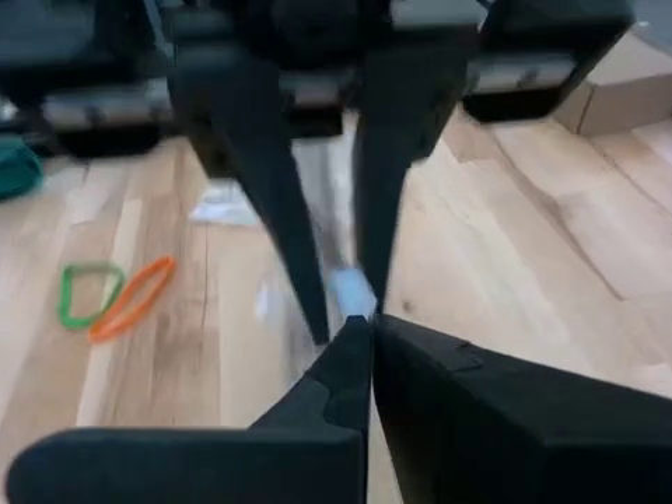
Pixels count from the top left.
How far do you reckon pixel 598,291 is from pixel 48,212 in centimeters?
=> 46.0 centimeters
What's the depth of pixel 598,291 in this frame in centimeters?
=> 31.1 centimeters
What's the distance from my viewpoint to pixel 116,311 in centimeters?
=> 32.1 centimeters
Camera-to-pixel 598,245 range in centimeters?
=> 34.1 centimeters
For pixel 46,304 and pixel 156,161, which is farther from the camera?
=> pixel 156,161
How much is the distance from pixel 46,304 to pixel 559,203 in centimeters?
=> 41.0 centimeters
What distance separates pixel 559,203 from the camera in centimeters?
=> 37.5 centimeters
